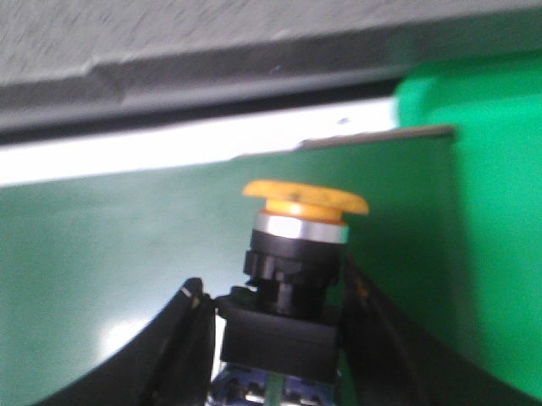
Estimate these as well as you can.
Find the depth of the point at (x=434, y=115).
approx. 27.0cm
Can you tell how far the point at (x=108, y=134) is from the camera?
approx. 28.5cm
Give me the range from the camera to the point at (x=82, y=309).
approx. 20.4cm
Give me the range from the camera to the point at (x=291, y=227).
approx. 10.3cm
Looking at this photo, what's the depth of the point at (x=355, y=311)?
approx. 9.8cm
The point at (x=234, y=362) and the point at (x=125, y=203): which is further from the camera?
the point at (x=125, y=203)
